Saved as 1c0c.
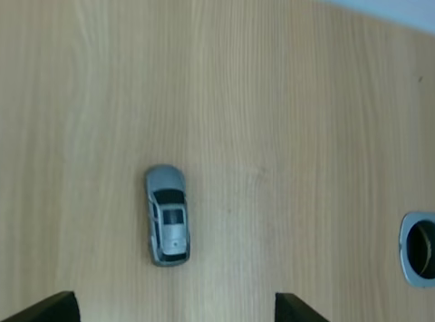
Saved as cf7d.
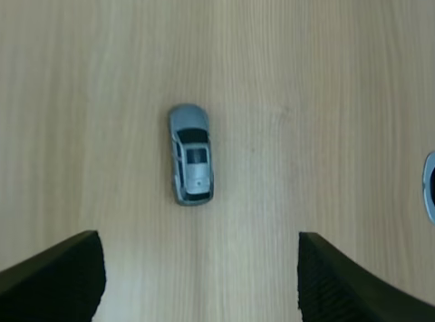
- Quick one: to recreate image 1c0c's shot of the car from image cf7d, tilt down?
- no
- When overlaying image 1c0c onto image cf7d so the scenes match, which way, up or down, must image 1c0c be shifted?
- up
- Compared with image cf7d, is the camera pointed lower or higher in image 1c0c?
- higher
